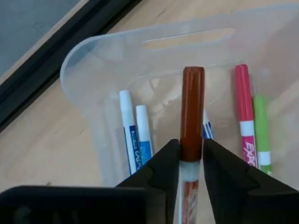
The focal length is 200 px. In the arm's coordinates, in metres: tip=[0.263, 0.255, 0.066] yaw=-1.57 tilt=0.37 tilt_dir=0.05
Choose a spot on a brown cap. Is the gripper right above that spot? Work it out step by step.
Brown cap: at (191, 146)
Going straight down, the gripper lands at: (186, 149)
Error right in the image ≈ 0.001 m
Error up in the image ≈ 0.003 m
Image right, in the arm's axes = (cos(yaw), sin(yaw)) = (cos(-1.57), sin(-1.57)) = (0.001, -1.000)
Image up, in the arm's axes = (-sin(yaw), cos(yaw)) = (1.000, 0.001)
Move = error right * image right + error up * image up = 0.001 * (0.001, -1.000) + 0.003 * (1.000, 0.001) = (0.003, -0.001) m
Goal = tip + move = (0.263, 0.255) + (0.003, -0.001) = (0.266, 0.254) m
Distance to move = sqrt(0.003^2 + (-0.001)^2) = 0.003 m
Lined up (within 0.02 m)? 0.003 < 0.02, so yes
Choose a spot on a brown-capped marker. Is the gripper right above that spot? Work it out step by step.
Brown-capped marker: at (192, 100)
Going straight down, the gripper lands at: (186, 149)
Error right in the image ≈ 0.002 m
Error up in the image ≈ 0.025 m
Image right, in the arm's axes = (cos(yaw), sin(yaw)) = (cos(-1.57), sin(-1.57)) = (0.001, -1.000)
Image up, in the arm's axes = (-sin(yaw), cos(yaw)) = (1.000, 0.001)
Move = error right * image right + error up * image up = 0.002 * (0.001, -1.000) + 0.025 * (1.000, 0.001) = (0.025, -0.002) m
Goal = tip + move = (0.263, 0.255) + (0.025, -0.002) = (0.288, 0.253) m
Distance to move = sqrt(0.025^2 + (-0.002)^2) = 0.025 m
Lined up (within 0.02 m)? 0.025 >= 0.02, so no
